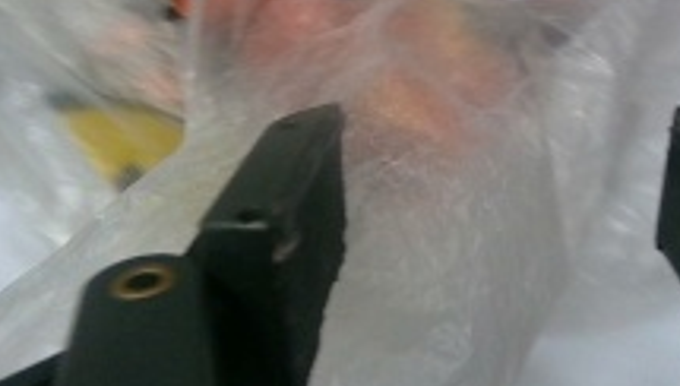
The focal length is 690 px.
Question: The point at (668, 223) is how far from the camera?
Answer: around 9.5 centimeters

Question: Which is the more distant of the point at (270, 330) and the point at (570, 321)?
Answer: the point at (570, 321)

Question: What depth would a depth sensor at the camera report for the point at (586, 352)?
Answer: around 23.0 centimeters

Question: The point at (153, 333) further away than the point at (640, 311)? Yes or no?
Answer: no

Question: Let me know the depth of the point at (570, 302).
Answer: around 23.9 centimeters

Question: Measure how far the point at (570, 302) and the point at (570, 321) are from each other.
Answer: around 0.7 centimeters

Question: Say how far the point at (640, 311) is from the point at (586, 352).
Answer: around 2.6 centimeters

